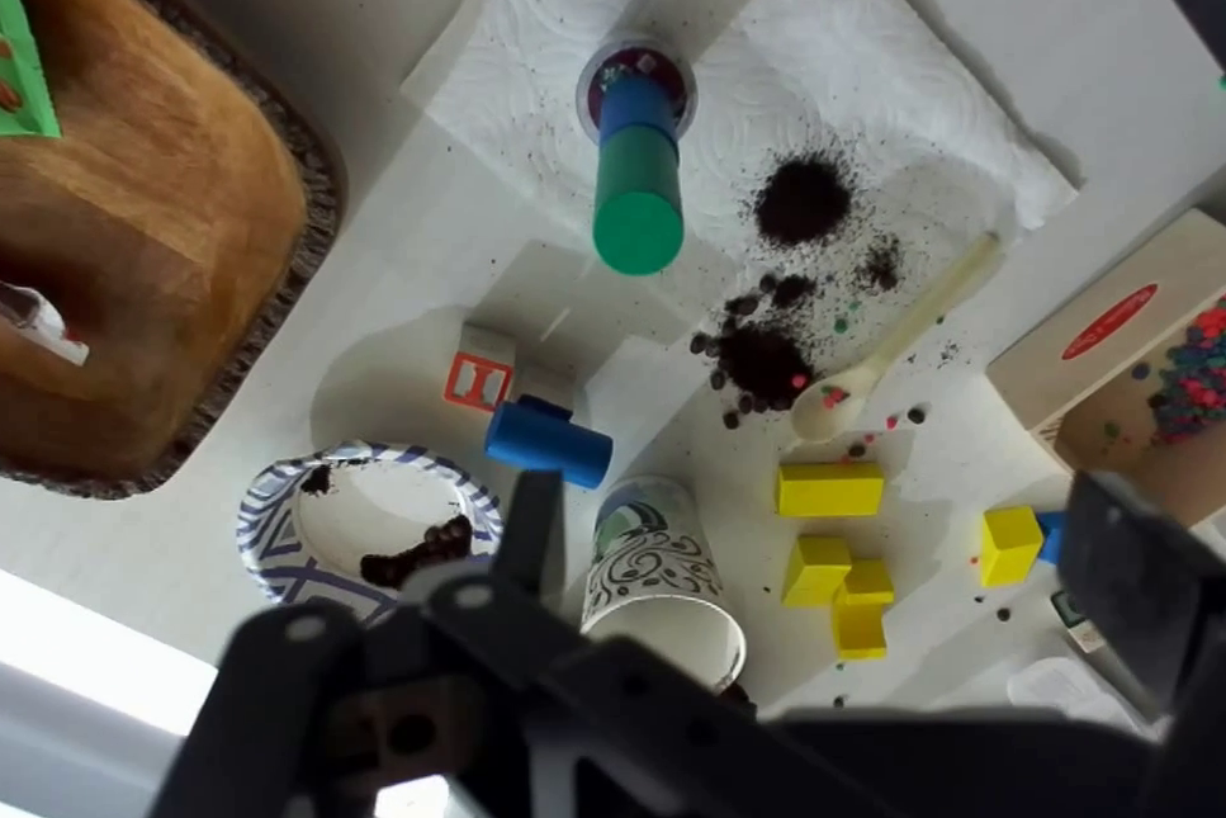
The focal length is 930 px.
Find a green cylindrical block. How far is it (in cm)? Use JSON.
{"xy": [638, 228], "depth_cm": 28.8}
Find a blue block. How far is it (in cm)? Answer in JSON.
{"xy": [1044, 516], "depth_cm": 57.8}
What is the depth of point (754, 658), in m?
0.636
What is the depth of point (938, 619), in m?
0.625
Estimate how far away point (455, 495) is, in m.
0.541
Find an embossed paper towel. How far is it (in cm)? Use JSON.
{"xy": [824, 70], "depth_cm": 42.1}
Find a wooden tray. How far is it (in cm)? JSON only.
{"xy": [159, 216], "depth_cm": 42.7}
